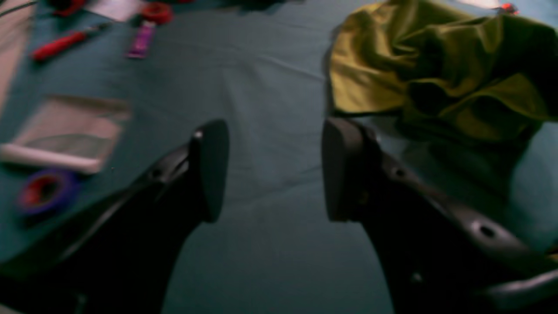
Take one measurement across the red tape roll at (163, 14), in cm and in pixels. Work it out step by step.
Real size ≈ 5.1 cm
Opposite edges: (141, 13), (171, 13)
Apparent size = 171 − 141 = 30 px
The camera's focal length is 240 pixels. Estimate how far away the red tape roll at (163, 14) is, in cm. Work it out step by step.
Depth = focal length × real size / apparent size = 240 × 5.1 / 30 = 40.8 cm
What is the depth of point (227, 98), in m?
0.341
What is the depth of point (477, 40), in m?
0.296
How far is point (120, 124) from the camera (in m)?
0.304
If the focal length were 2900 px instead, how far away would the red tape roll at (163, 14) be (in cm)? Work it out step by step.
Depth = focal length × real size / apparent size = 2900 × 5.1 / 30 = 493.0 cm
